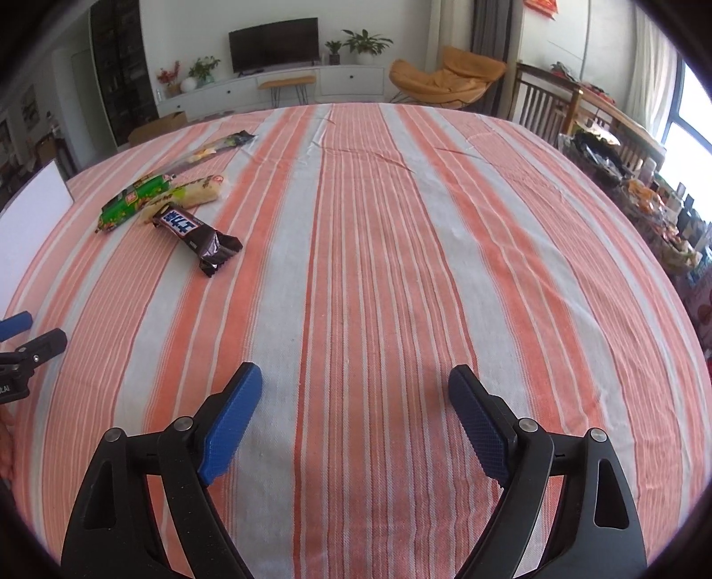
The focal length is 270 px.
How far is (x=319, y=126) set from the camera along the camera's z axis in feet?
1.056

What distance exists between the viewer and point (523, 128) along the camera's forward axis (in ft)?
1.300

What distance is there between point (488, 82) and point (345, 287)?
227.2 cm

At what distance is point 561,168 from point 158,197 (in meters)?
0.507

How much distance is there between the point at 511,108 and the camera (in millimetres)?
1507

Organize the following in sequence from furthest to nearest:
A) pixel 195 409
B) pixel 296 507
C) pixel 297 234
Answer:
pixel 297 234 > pixel 195 409 > pixel 296 507

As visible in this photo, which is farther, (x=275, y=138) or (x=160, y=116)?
(x=160, y=116)

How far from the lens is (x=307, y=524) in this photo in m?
0.079

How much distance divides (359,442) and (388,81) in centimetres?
278.9

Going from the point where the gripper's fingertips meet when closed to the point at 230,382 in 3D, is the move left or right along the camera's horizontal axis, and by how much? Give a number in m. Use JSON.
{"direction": "left", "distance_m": 0.048}

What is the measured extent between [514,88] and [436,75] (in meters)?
0.621

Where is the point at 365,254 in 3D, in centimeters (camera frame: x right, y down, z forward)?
(0.8, -2.5, 16.6)

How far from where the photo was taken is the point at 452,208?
19.8 cm

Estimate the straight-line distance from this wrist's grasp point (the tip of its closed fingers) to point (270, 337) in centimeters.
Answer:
4.5

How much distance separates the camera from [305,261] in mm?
163

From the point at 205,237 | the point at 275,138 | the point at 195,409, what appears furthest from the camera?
the point at 275,138

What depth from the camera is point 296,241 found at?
0.175 metres

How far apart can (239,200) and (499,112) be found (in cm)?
243.8

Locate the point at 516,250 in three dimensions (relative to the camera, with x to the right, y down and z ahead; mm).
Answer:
(117, -32, 170)

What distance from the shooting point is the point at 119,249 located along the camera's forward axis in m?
0.182

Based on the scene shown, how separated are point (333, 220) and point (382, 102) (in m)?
2.661

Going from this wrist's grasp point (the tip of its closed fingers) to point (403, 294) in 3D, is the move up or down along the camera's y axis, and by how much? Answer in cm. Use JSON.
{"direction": "up", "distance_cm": 3.7}

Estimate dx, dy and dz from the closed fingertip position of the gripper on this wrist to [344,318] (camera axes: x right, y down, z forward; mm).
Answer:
(-5, -25, 9)

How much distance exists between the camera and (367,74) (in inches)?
75.18

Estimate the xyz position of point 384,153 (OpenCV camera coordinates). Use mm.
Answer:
(33, -149, 259)

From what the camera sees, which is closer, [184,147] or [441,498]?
[441,498]

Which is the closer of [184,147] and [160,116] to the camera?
[184,147]
